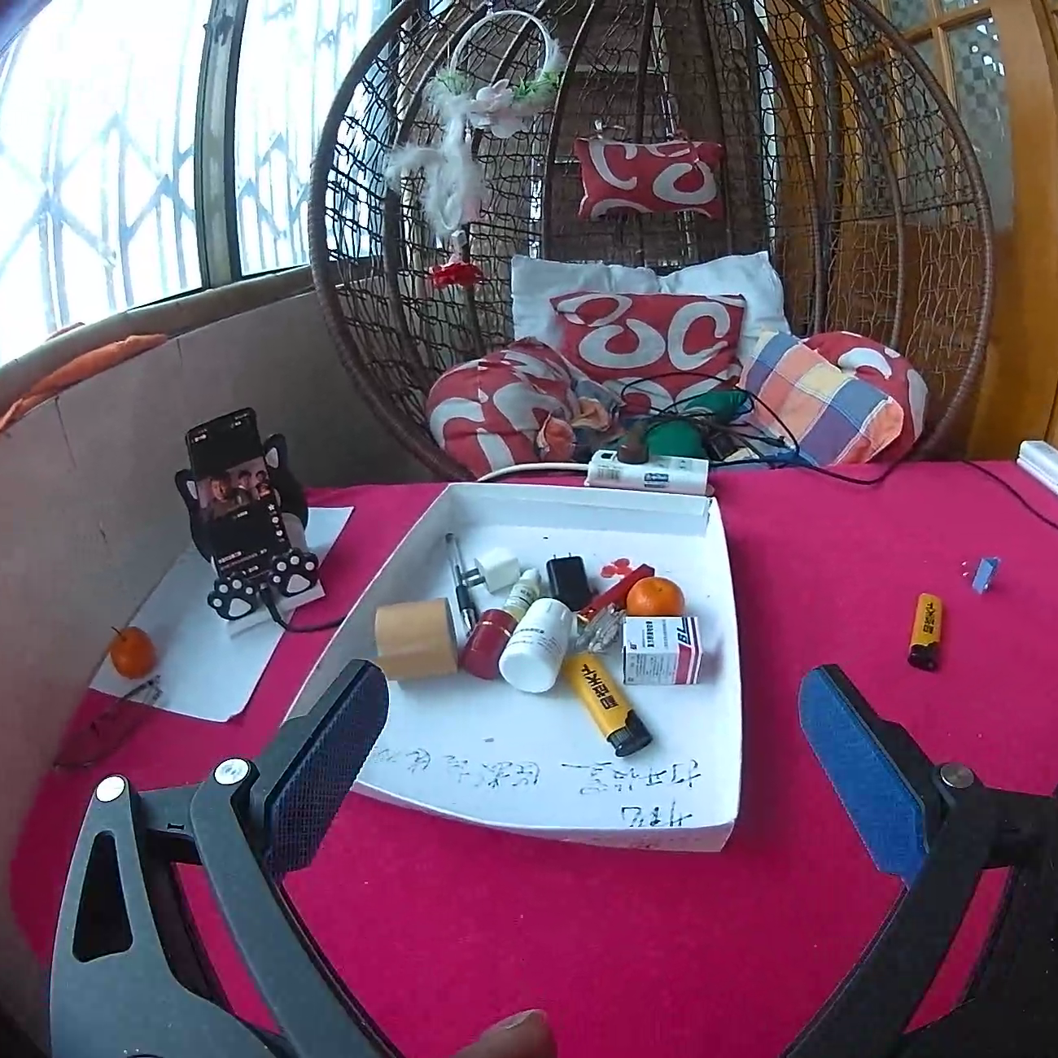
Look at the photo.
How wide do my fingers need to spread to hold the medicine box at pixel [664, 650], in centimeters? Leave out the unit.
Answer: 5.1
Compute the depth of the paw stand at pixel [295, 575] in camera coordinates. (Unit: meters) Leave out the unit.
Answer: 0.376
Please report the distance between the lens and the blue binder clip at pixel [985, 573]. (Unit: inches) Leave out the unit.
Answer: 13.8
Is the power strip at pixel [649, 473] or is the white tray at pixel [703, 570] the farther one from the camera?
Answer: power strip
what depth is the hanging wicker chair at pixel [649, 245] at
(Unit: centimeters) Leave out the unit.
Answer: 92.0
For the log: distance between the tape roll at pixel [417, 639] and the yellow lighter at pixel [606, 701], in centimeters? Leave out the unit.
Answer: 12.8
